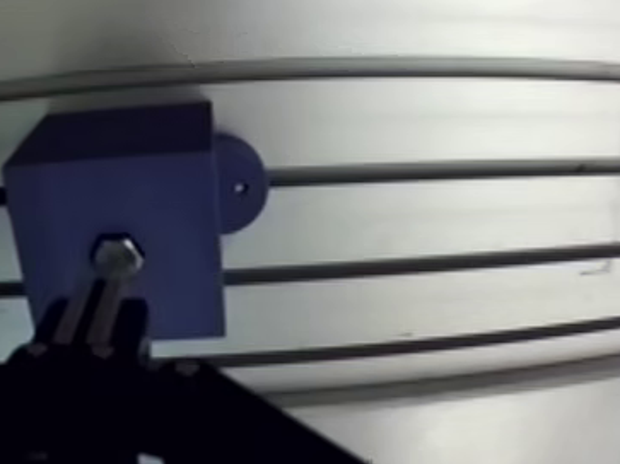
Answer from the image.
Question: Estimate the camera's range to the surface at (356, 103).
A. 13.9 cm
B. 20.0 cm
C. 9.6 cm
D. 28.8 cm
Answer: D

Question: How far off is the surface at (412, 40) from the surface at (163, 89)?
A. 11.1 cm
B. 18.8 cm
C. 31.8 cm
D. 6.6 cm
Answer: A

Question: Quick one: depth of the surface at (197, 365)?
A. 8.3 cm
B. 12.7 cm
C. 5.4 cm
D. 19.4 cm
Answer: B

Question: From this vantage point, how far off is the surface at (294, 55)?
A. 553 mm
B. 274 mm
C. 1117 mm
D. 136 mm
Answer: B

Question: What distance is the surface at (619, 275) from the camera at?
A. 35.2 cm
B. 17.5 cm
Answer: A

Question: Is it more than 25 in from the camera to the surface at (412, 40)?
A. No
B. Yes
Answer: A

